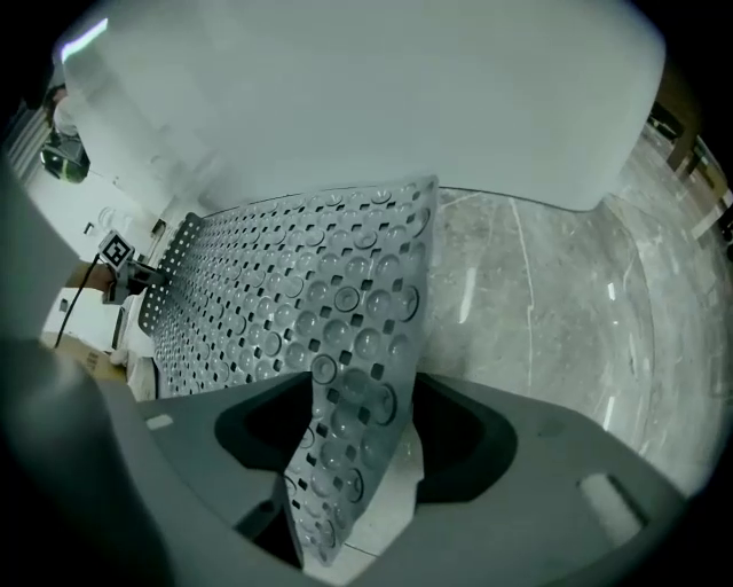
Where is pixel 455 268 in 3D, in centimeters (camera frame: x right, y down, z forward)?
(6.4, -1.6, 11.7)

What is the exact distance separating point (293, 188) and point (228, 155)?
0.12 m

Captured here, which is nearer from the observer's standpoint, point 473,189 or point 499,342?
point 499,342

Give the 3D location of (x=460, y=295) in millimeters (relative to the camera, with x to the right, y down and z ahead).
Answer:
(64, 3, 110)

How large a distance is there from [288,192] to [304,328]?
0.657ft

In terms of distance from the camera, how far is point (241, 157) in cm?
16.5

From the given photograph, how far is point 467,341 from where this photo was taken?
98 mm

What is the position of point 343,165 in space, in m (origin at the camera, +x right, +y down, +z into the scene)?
(-0.025, -0.129, 0.155)

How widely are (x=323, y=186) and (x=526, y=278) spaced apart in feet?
0.72

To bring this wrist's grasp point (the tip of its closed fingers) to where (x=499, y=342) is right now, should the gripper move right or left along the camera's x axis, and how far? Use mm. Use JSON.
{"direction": "right", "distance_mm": 93}

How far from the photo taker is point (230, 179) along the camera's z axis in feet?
0.68

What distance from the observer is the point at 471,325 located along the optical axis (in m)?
0.10

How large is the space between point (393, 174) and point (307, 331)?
15.6cm

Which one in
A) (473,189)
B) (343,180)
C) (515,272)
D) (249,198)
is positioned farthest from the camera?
(249,198)

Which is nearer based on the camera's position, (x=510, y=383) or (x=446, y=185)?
(x=510, y=383)

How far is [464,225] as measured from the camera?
12.7 centimetres

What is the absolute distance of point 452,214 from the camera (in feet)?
0.43

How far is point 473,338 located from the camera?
98 mm

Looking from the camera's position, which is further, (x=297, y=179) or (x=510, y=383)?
(x=297, y=179)

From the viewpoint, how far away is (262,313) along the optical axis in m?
0.12

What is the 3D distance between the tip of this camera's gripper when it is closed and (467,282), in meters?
0.10

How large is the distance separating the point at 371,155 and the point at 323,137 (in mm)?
49

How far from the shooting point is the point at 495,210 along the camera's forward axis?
0.12 metres

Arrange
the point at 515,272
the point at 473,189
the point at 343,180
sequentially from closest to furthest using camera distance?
1. the point at 515,272
2. the point at 473,189
3. the point at 343,180

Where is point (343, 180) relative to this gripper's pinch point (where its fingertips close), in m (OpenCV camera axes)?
(-0.019, -0.175, 0.066)

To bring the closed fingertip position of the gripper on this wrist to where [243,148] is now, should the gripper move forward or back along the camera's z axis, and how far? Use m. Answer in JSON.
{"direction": "forward", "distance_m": 0.045}
